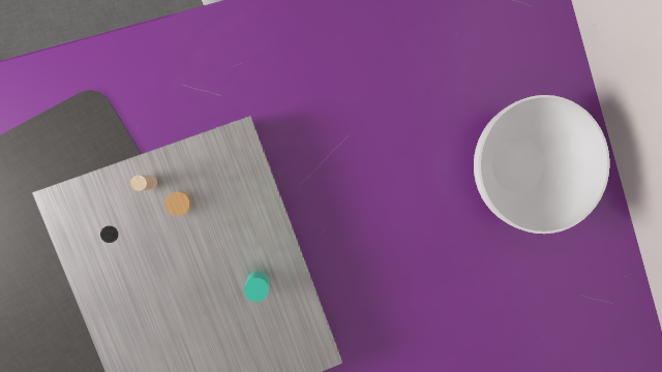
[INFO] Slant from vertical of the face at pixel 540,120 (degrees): 46
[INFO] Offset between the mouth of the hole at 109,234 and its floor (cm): 2.4
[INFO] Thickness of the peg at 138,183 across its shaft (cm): 1.1
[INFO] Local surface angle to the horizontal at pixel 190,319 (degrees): 0
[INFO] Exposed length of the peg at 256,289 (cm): 2.3
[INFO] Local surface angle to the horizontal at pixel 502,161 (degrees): 0
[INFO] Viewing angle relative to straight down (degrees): 6
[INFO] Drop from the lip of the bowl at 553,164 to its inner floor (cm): 4.2
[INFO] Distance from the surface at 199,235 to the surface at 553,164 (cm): 30.8
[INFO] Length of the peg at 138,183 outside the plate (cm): 2.6
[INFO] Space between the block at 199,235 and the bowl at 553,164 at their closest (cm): 15.1
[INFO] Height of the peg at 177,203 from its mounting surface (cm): 0.9
